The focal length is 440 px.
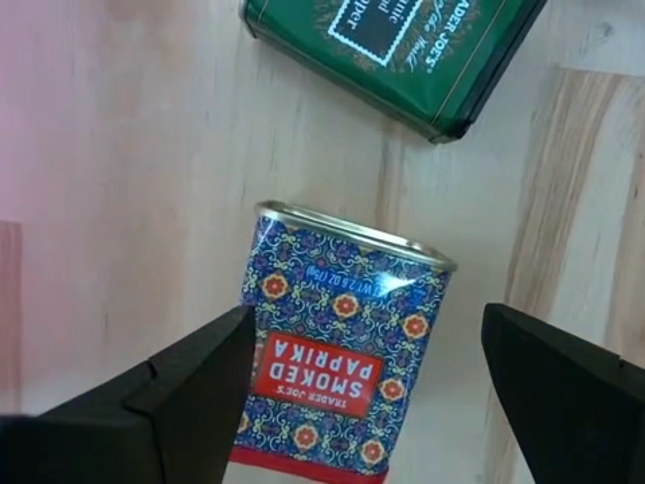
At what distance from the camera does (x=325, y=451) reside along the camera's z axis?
12.6 cm

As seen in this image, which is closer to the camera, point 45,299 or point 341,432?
point 341,432

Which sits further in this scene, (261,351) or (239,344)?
(261,351)

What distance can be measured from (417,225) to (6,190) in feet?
0.53

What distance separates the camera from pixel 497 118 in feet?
0.54

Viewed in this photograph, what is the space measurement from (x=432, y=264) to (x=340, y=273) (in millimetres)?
26

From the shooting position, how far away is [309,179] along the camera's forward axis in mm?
170

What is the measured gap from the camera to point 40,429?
3.9cm

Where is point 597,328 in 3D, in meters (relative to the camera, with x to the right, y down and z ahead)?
(0.114, 0.036, 0.176)

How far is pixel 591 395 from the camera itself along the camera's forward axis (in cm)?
6.8

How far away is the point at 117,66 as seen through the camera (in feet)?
0.54

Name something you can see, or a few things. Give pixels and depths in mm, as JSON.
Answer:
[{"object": "tabletop", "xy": [100, 160], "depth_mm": 169}]

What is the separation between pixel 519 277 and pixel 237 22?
14.7 centimetres

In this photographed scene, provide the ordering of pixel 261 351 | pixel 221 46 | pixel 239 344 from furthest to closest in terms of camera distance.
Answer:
pixel 221 46 → pixel 261 351 → pixel 239 344

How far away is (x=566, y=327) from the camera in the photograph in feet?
0.58

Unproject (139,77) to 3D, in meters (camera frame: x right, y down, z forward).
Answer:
(-0.069, -0.062, 0.164)

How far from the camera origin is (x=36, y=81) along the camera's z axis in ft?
0.54

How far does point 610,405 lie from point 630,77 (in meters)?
0.15
